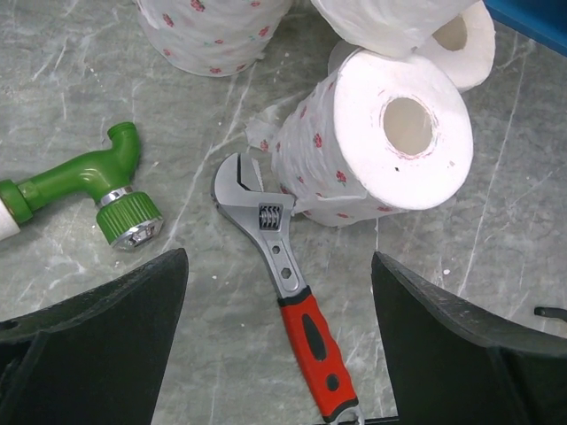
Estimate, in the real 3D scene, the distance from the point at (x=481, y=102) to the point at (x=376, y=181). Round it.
My estimate is 29 centimeters.
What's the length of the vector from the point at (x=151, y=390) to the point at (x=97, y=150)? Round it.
Estimated: 22 centimeters.
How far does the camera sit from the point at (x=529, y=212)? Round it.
About 44 centimeters.
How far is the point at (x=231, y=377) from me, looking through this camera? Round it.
Approximately 30 centimeters.
